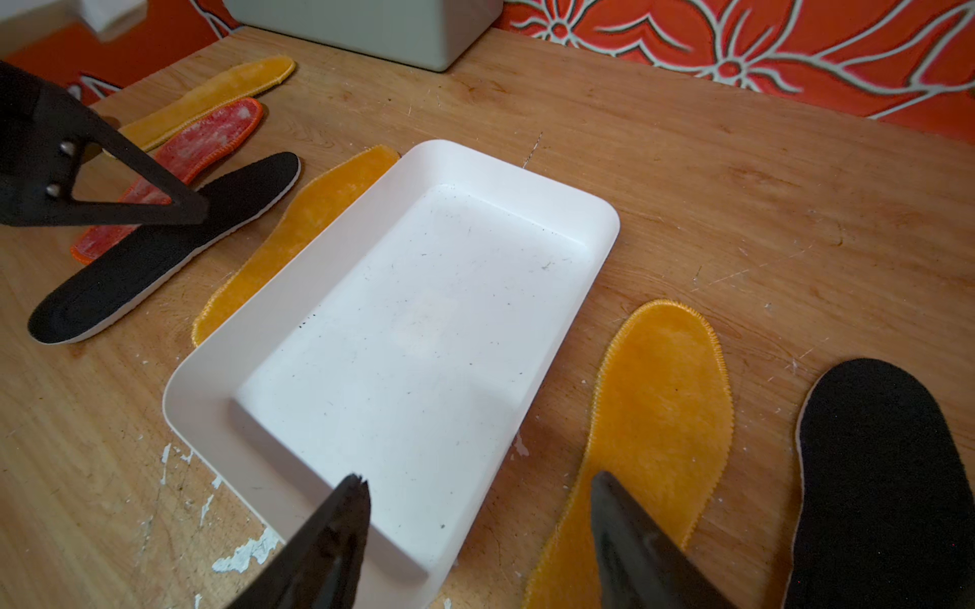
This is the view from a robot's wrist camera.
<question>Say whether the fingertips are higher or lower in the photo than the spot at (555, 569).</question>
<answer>The fingertips are higher in the photo.</answer>
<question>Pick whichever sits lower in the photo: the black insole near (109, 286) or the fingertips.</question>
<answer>In the photo, the fingertips appear lower than the black insole near (109, 286).</answer>
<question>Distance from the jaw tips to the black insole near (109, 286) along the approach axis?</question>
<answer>Around 18.6 cm to go.</answer>
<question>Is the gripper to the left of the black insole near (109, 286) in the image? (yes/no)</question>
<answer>no</answer>
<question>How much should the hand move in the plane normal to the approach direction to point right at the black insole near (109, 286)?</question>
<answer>Go 30.1 cm to the left and 2.9 cm down.</answer>
